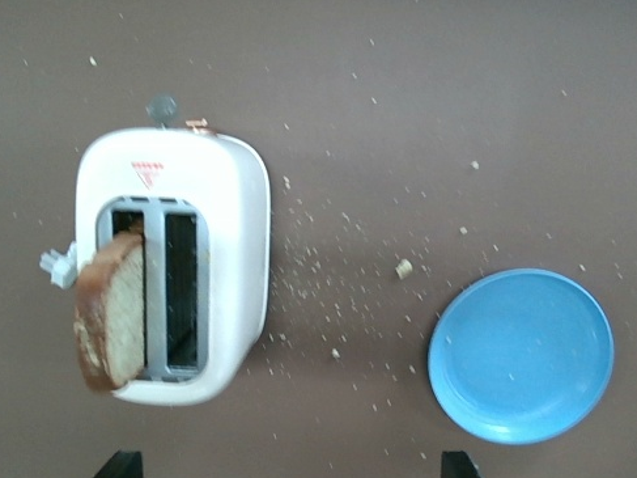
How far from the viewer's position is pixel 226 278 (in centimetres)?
39.6

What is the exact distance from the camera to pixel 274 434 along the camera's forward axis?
583mm

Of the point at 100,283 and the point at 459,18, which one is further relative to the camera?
the point at 459,18

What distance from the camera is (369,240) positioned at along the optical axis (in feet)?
1.797

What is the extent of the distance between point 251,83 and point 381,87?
133 millimetres

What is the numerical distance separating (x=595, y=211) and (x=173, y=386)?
1.499ft

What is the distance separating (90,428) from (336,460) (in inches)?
11.63

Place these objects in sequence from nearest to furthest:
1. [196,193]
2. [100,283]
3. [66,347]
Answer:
[100,283]
[196,193]
[66,347]

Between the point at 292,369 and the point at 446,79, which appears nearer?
the point at 446,79

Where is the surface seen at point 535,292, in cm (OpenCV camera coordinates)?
(23.2, 5.8, 53.5)

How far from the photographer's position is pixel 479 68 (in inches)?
20.46

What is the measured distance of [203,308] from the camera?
1.310 feet

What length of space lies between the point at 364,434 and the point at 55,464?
0.377 metres

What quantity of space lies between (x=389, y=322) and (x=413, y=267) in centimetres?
6.7

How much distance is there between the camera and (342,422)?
57.7 centimetres

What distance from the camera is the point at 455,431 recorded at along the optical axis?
1.879 ft

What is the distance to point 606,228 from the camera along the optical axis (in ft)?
1.757

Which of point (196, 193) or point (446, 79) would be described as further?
point (446, 79)

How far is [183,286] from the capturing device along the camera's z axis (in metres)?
0.414

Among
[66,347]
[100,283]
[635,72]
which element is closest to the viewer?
[100,283]

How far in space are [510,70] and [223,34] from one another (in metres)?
0.293

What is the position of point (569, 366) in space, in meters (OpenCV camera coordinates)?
(0.278, 0.141, 0.547)

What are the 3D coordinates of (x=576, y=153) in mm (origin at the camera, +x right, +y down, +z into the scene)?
(268, -88, 526)
